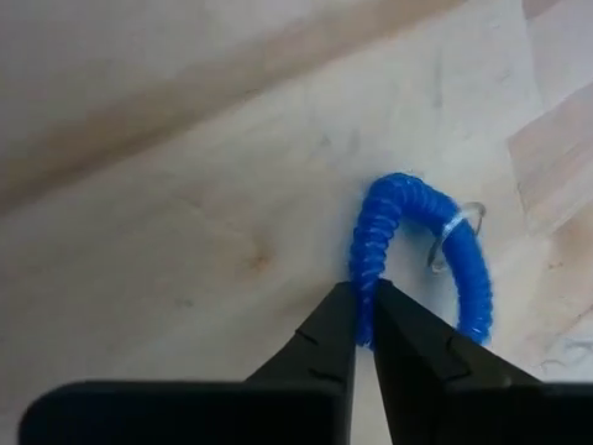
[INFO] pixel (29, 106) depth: 3.0 inches
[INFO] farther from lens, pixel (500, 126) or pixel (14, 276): pixel (500, 126)
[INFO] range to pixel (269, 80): 3.6 inches
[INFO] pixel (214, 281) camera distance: 3.8 inches
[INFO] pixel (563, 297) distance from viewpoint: 6.0 inches
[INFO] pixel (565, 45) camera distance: 5.0 inches
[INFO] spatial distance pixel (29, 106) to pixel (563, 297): 7.1 inches
